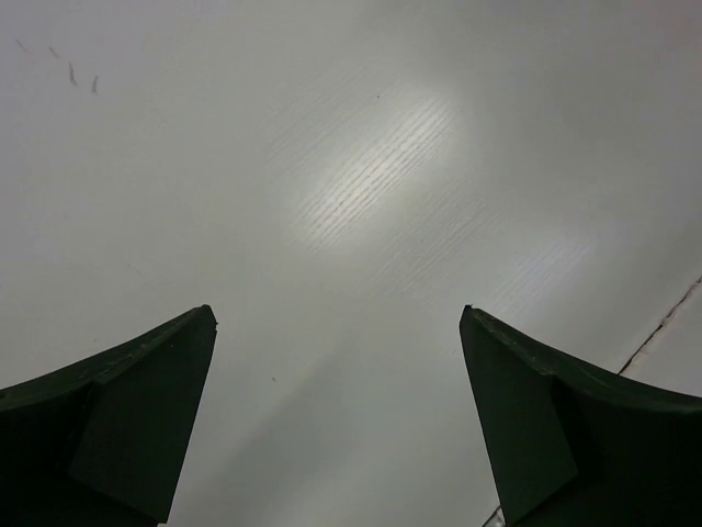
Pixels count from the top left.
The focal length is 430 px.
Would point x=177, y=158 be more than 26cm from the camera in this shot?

Yes

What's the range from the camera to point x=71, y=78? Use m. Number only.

0.319

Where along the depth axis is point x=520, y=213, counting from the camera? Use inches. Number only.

14.5

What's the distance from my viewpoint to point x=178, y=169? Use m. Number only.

0.328

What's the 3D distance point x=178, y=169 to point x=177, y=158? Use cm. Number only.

0.9

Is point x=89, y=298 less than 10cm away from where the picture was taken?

No

